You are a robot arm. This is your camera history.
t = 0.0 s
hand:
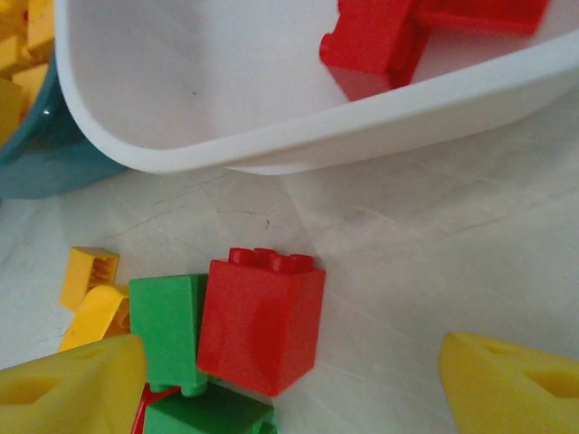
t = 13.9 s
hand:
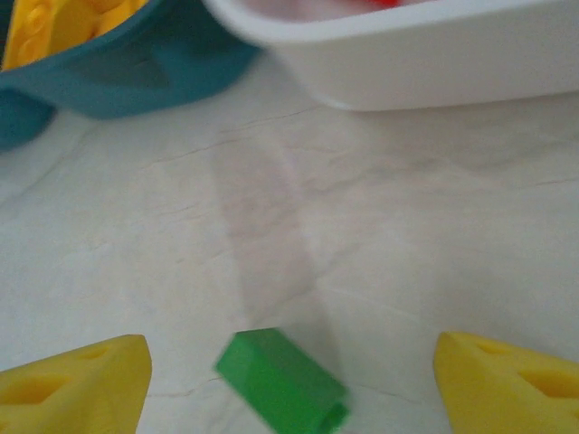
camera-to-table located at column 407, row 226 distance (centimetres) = 13.5
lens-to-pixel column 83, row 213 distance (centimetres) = 21.7
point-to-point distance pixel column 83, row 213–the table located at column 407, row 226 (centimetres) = 18.9
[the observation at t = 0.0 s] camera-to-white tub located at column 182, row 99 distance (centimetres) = 14.4
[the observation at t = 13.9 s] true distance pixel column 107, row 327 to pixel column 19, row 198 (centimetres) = 13.3
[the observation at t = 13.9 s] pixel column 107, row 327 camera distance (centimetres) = 18.8
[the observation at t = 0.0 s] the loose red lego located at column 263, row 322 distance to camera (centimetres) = 11.1
